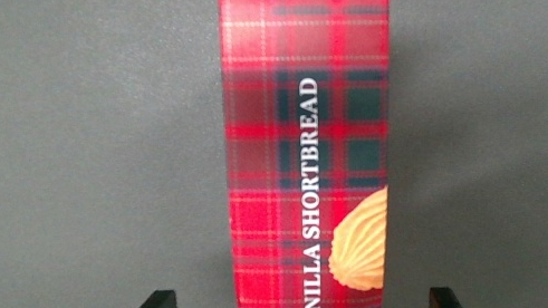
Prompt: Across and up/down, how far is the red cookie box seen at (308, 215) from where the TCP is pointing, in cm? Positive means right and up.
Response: [+0.6, +4.5]

